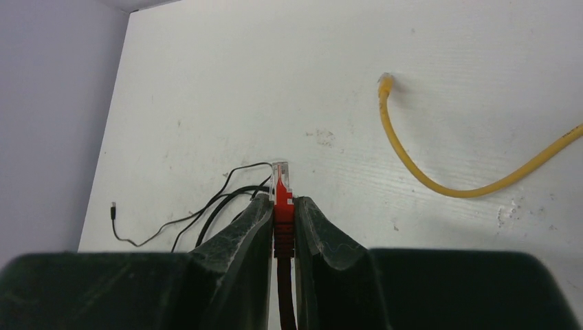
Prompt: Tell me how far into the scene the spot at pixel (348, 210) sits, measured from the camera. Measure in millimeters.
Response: Its depth is about 297 millimeters.

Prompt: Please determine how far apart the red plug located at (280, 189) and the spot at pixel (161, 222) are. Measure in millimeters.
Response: ~428 millimeters

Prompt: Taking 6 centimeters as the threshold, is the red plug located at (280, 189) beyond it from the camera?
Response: yes

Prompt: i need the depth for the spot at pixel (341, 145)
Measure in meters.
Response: About 0.312 meters from the camera.

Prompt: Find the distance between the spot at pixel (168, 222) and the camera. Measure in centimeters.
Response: About 48.3 centimeters.

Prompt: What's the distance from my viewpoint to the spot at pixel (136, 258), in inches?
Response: Around 1.3 inches.

